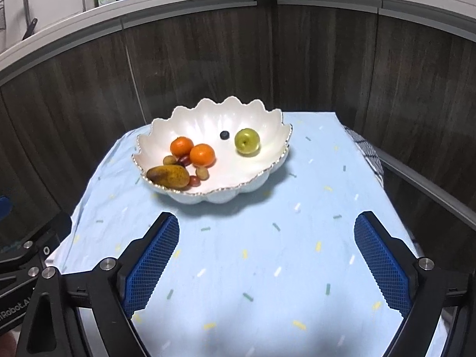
### Imagine wiping the image blank with a sideways stroke beginning at the left border. Does the light blue cloth at 313,310 vanish ahead of the centre point?
No

### To turn away from the light blue cloth at 313,310, should the wrist camera pan left or right?
Left

